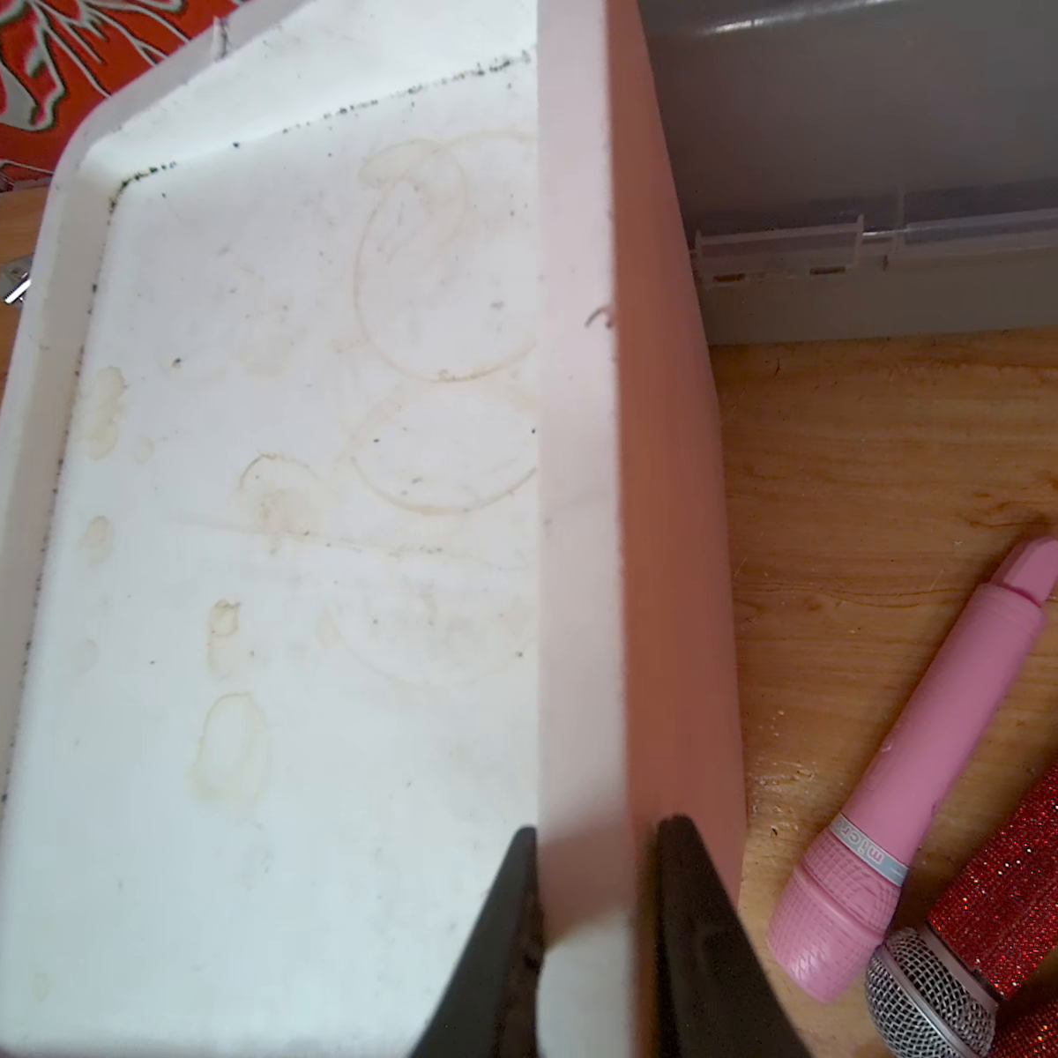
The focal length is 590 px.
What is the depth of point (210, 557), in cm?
14.7
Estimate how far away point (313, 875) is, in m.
0.124
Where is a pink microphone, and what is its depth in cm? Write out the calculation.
Location: (835, 909)
Edge pixels: (798, 983), (1022, 544)
Size in the image = sqrt((1022 - 798)**2 + (983 - 544)**2) = 493 px
Real size ~ 22.8 cm
Distance = focal length * real size / size in the image = 590 * 22.8 / 493 = 27.3 cm
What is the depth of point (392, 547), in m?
0.133
